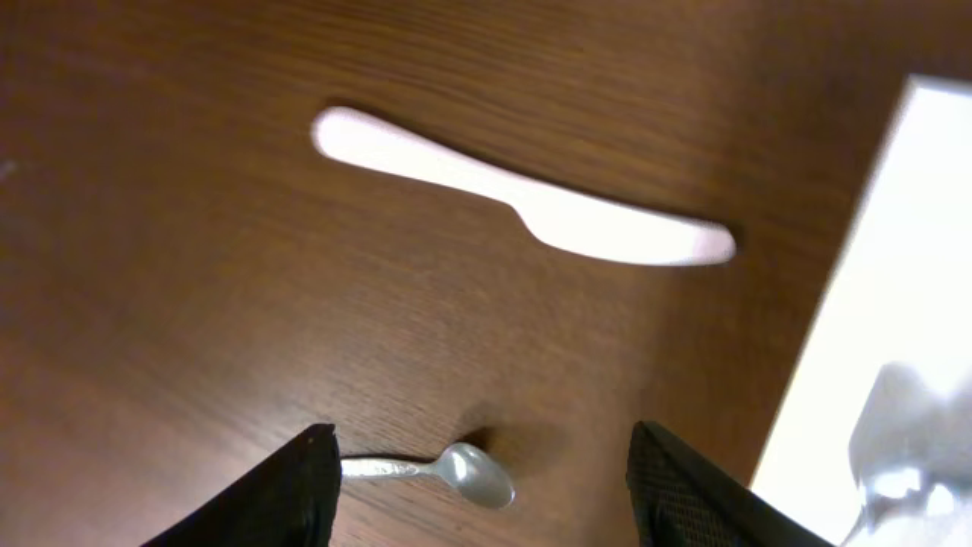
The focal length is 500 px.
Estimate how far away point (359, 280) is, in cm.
22.5
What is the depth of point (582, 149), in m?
0.192
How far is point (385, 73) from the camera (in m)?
0.210
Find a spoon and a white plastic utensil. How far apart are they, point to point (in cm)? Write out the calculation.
Spoon: at (471, 471), depth: about 22.1 cm
White plastic utensil: at (609, 230), depth: about 19.1 cm
Gap in the image plane: about 11.9 cm
Depth gap = 22.1 - 19.1 = 3.0 cm
Distance = sqrt(gap in the image plane^2 + depth gap^2) = sqrt(11.9^2 + 3.0^2) = 12.3 cm
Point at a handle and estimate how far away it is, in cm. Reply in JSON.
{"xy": [356, 137], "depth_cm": 21.6}
